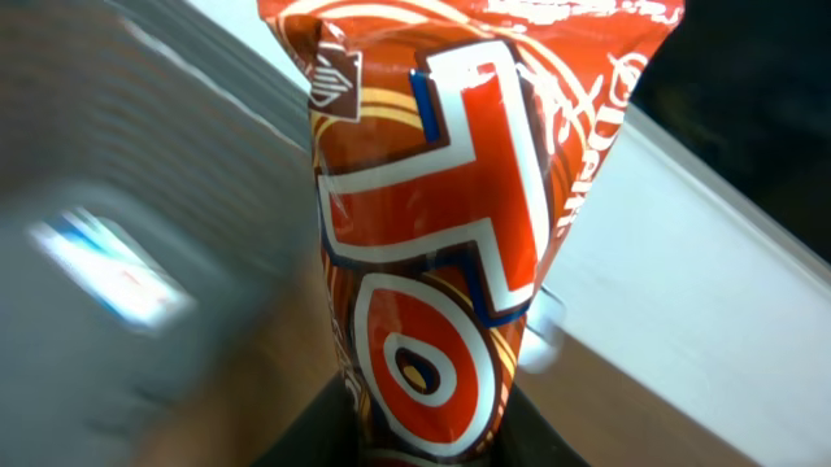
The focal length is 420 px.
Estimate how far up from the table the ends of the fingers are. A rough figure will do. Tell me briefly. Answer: The tips are 39 cm up.
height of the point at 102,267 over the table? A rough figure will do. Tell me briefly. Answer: It's 0 cm up.
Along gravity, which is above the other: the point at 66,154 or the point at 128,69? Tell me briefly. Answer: The point at 128,69 is higher.
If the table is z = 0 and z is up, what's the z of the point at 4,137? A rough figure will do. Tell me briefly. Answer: It's 5 cm up.
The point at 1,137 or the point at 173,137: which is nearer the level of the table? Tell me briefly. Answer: The point at 1,137 is lower.
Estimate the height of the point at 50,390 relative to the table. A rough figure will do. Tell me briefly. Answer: It's 0 cm up.
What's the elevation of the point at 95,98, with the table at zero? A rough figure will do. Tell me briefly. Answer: Its height is 11 cm.
